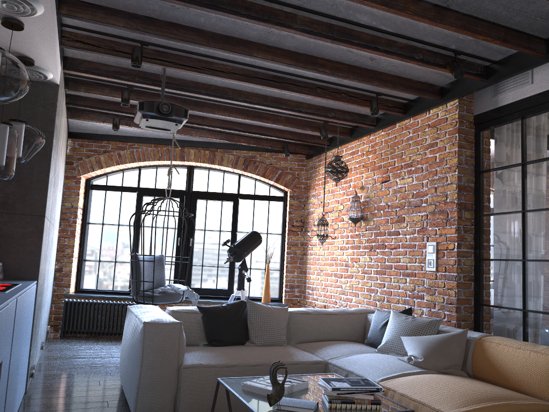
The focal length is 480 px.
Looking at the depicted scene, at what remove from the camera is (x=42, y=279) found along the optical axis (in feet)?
13.3

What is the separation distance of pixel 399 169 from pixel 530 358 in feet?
7.77

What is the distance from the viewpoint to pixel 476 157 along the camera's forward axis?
4.14 meters

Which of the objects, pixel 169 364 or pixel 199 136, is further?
pixel 199 136

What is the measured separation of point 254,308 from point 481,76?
2.60 metres

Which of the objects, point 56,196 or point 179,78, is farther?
point 56,196

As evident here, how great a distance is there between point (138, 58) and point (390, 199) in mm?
2791

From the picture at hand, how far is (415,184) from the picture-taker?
458cm

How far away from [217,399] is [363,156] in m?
3.28

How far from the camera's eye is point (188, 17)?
10.8 ft

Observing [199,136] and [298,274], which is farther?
[298,274]

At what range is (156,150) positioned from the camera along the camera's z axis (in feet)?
21.8

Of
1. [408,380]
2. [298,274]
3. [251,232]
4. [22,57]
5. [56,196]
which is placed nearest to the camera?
[408,380]

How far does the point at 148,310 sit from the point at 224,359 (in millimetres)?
748

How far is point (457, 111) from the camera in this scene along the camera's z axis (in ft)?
13.6

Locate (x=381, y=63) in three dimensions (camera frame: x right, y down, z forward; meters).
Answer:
(0.87, -1.19, 3.87)

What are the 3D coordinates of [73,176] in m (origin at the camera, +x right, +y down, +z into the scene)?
(-2.77, -0.45, 6.55)

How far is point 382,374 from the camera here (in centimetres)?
310

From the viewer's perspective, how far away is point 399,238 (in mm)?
4729

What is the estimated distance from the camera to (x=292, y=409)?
7.08 feet

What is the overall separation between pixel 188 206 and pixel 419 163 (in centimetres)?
354

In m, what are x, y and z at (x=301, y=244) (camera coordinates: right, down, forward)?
(0.37, 0.51, 6.71)

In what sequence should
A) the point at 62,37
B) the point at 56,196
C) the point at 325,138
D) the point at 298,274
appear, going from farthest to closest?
the point at 298,274 > the point at 325,138 > the point at 56,196 > the point at 62,37
